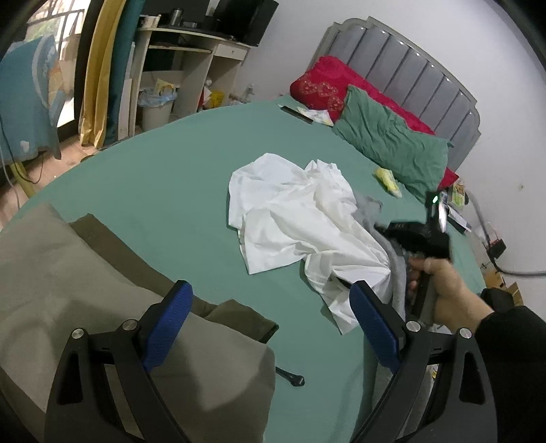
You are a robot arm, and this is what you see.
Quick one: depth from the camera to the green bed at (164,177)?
Roughly 28.6 centimetres.
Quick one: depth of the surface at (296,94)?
Roughly 97.8 centimetres.
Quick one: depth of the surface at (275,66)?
Roughly 124.6 centimetres.
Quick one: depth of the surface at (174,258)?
Roughly 21.7 centimetres.
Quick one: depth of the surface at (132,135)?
Roughly 96.5 centimetres.
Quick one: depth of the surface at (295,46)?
Roughly 109.8 centimetres.
